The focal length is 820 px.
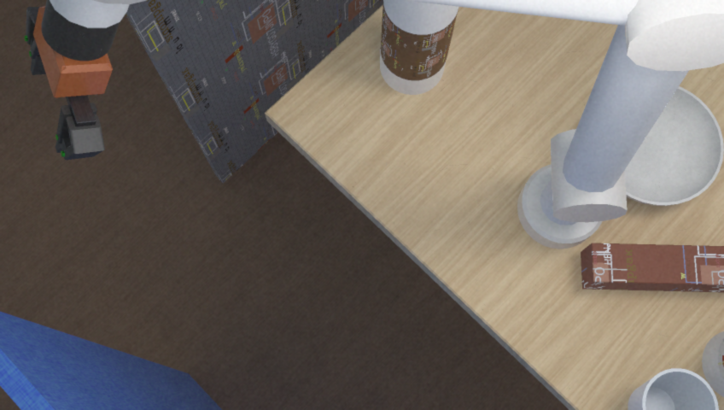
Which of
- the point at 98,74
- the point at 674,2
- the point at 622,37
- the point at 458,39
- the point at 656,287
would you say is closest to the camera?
the point at 674,2

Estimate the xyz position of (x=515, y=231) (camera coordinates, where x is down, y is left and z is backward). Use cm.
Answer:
(3.0, -17.0, -90.8)

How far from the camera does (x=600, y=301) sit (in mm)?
887

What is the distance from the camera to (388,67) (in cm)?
91.1

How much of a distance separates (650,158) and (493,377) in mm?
900

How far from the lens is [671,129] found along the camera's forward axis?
934 millimetres

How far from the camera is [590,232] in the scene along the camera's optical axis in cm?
87.3

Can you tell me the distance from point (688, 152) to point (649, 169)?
1.92 inches

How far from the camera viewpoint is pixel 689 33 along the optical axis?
43.0 centimetres

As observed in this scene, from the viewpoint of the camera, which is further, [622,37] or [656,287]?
[656,287]

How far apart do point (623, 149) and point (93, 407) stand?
565 mm

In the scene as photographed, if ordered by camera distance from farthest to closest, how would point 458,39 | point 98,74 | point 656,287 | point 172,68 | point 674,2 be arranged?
point 172,68, point 458,39, point 656,287, point 98,74, point 674,2

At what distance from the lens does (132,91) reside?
1893mm

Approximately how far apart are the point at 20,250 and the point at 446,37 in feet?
4.262

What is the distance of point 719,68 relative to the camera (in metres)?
0.961

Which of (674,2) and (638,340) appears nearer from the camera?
(674,2)

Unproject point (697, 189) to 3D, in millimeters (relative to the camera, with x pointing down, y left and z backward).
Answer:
(-17, -365, -890)

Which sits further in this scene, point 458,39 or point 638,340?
point 458,39

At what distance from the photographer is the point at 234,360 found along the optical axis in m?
1.730

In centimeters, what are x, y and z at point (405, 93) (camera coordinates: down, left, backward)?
(-13.0, -5.0, -95.0)

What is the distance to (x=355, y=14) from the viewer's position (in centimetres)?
170.7

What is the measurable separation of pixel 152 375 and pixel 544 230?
72.3 centimetres

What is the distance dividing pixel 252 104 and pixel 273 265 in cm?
36.6
